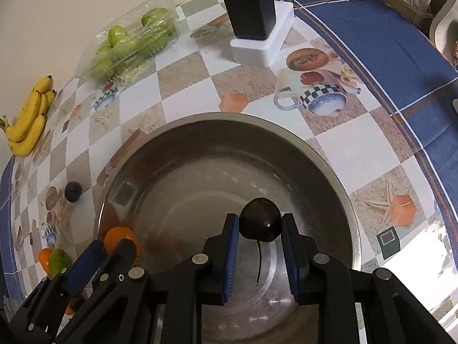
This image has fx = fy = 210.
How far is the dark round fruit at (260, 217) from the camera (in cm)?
12.9
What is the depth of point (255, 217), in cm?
11.9
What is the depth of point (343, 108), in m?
0.192
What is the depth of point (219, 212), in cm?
17.7
